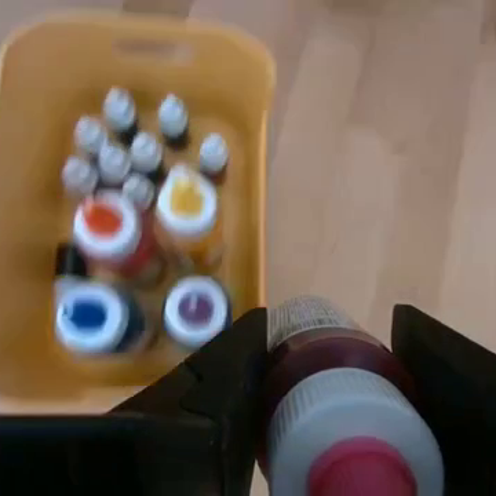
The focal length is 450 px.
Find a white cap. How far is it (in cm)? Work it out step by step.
Position in the image: (197, 290)
Endpoints: (167, 332), (222, 287)
Size in the image = √((222 − 167)² + (332 − 287)²) = 71 px
Actual size ≈ 3.2 cm
Depth = focal length × actual size / size in the image = 450 × 3.2 / 71 = 20.3 cm
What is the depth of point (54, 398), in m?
0.20
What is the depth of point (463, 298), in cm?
32.8
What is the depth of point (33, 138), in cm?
24.9
